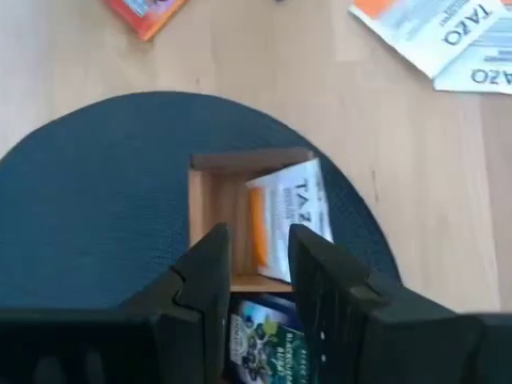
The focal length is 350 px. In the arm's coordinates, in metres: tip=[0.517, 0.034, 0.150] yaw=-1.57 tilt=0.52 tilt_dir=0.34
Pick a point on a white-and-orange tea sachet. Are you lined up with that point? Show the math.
White-and-orange tea sachet: at (291, 208)
Spot straight below the gripper: (277, 243)
Error right in the image ≈ 0.011 m
Error up in the image ≈ 0.021 m
Image right, in the arm's axes = (cos(yaw), sin(yaw)) = (cos(-1.57), sin(-1.57)) = (0.001, -1.000)
Image up, in the arm's axes = (-sin(yaw), cos(yaw)) = (1.000, 0.001)
Move = error right × image right + error up × image up = 0.011 × (0.001, -1.000) + 0.021 × (1.000, 0.001) = (0.021, -0.011) m
New position = tip + move = (0.517, 0.034) + (0.021, -0.011) = (0.538, 0.023) m
Length of the move = √(0.021² + (-0.011)²) = 0.024 m
Lined up (within 0.02 m)? 0.024 ≥ 0.02, so no
